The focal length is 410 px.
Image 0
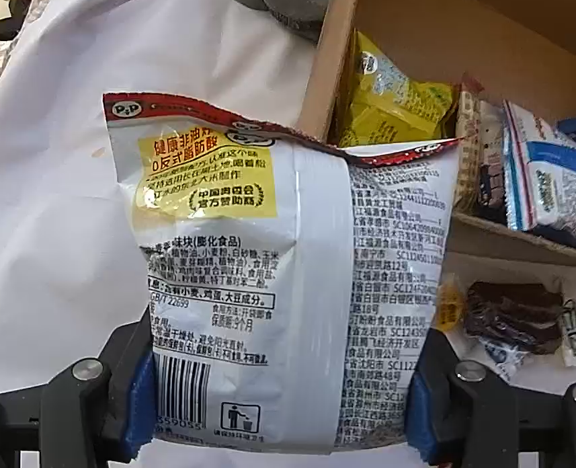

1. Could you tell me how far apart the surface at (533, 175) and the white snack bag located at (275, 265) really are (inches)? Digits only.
8.4
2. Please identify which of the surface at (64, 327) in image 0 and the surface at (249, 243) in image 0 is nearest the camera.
surface at (249, 243) in image 0
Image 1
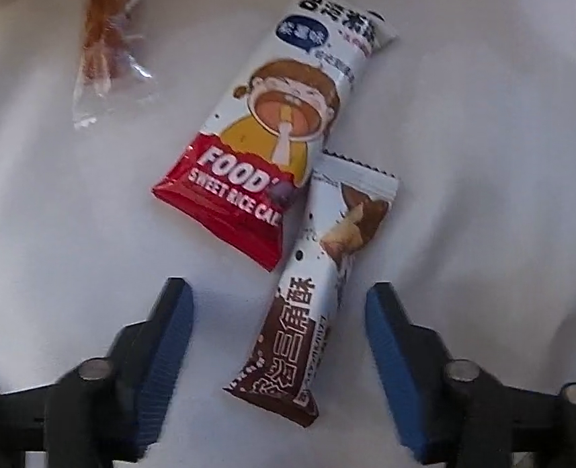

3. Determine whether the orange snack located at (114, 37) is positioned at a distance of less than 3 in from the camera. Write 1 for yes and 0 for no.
0
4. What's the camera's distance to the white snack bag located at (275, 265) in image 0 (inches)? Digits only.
3.2
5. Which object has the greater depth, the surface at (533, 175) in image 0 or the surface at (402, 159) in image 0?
surface at (533, 175) in image 0
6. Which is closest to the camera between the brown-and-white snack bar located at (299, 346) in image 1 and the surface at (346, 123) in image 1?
brown-and-white snack bar located at (299, 346) in image 1
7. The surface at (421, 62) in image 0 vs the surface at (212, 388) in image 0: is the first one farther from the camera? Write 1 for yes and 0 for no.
1
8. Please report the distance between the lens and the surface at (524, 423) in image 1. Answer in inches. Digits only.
2.6
